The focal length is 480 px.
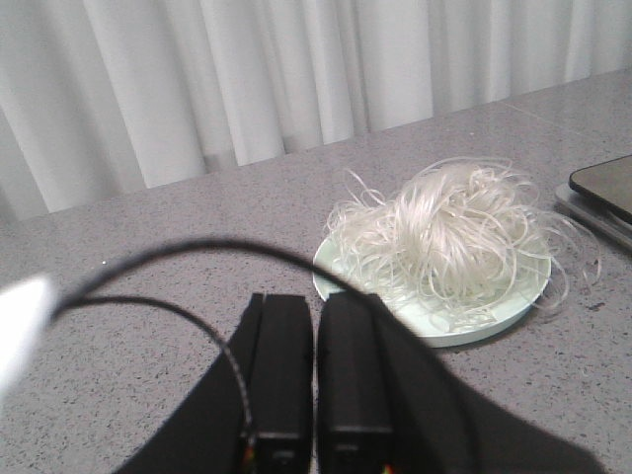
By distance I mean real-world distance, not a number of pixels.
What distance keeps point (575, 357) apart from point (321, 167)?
413mm

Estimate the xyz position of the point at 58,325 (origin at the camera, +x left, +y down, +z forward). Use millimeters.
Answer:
(233, 100, 441)

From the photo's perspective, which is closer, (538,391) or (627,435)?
(627,435)

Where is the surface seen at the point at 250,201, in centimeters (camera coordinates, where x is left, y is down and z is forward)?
(8.3, -1.6, 60.0)

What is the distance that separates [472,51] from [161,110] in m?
0.461

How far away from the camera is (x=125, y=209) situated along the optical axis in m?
0.644

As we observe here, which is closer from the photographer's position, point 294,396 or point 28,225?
point 294,396

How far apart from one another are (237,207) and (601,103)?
0.532 m

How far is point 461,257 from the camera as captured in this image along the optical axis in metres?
0.338

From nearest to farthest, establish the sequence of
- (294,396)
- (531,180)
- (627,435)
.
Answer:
(294,396)
(627,435)
(531,180)

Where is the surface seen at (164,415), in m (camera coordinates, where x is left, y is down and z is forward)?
(0.103, 0.135, 0.329)

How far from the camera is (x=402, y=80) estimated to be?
70.3 centimetres

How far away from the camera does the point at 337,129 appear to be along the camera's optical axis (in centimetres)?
71.7

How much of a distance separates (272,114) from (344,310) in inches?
24.67

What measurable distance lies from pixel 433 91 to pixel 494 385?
532mm

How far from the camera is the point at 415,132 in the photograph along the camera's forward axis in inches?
28.22

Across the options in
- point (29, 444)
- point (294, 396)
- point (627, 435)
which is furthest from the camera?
point (29, 444)

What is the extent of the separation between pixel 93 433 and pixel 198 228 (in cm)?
26.8

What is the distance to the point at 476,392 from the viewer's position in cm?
7.6

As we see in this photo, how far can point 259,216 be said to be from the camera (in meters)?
0.562

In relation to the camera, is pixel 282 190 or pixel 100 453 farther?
pixel 282 190

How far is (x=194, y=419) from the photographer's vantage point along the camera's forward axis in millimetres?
69

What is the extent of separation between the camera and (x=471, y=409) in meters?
0.071
